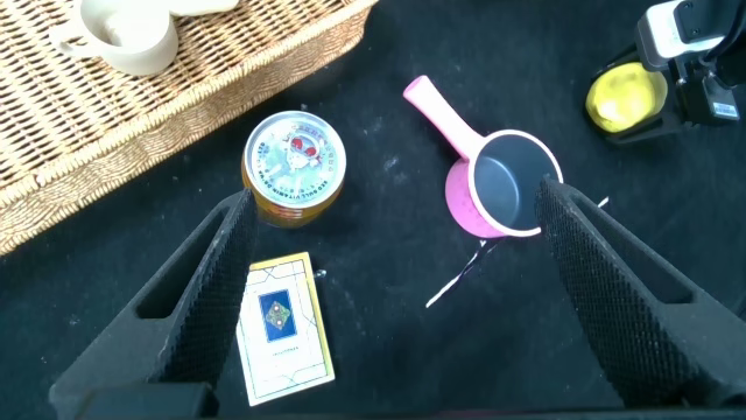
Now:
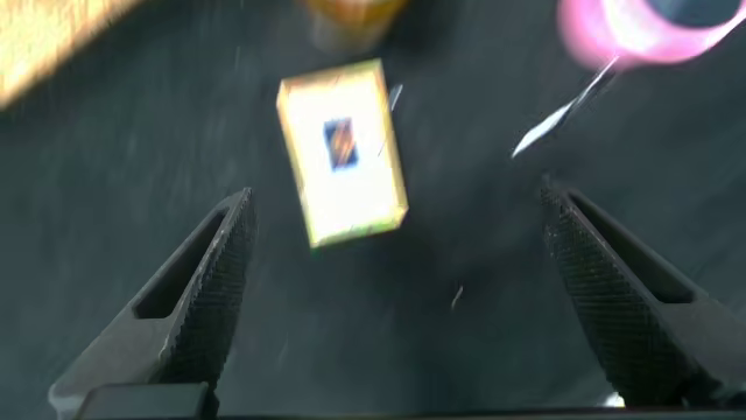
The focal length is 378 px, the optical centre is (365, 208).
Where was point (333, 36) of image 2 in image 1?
[271, 230]
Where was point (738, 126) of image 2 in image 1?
hidden
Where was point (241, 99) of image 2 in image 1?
hidden
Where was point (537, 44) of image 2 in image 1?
[429, 231]
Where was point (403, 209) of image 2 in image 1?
[331, 377]
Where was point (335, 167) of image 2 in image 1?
[271, 340]
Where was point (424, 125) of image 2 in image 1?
[348, 297]
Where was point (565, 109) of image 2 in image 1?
[458, 277]
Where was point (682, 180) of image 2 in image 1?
[556, 327]
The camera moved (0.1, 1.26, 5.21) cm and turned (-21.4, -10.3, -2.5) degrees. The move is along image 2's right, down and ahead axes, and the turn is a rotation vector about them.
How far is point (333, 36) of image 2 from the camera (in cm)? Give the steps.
In image 1: (271, 230)
Lens distortion: small
With the camera's turn undone = (271, 230) rotated by (21.4, 10.3, 2.5) degrees = (341, 83)
Shift in y = 83 − 36 = 47 px
Pixels from centre = 83 − 208 = -125 px
Depth = (focal length × move down − pixels from centre × move ahead) ÷ shift = (378 × 1.26 − (-125) × 5.21) ÷ 47 = (476.28 − (-651.25)) ÷ 47 = 1127.53 ÷ 47 = 24.0 cm
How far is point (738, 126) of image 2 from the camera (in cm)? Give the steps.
In image 1: hidden, so can't triangulate
Estimated depth ≈ 27.0 cm
